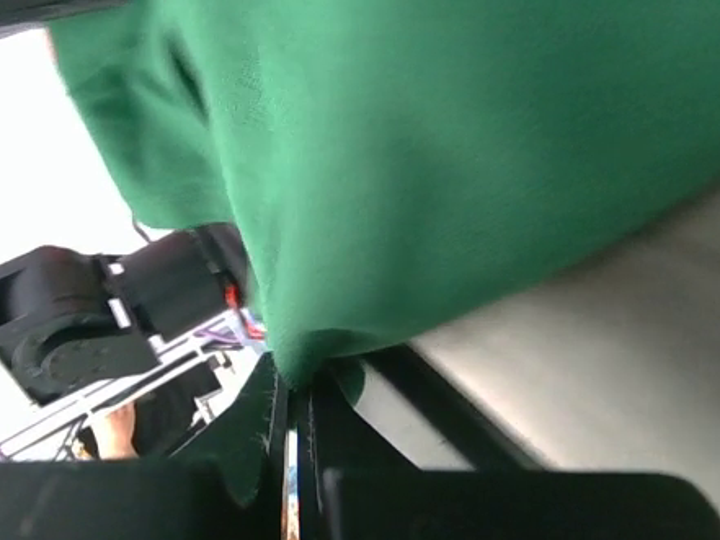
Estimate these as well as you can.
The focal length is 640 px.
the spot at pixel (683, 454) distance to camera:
9.2 centimetres
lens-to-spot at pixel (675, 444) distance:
9.3 centimetres
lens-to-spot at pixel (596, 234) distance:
8.5 centimetres
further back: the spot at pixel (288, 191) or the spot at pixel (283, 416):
the spot at pixel (288, 191)
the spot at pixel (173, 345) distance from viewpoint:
39.1 centimetres
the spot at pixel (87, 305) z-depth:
35.1 centimetres
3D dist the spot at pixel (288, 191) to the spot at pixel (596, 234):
6.5 centimetres
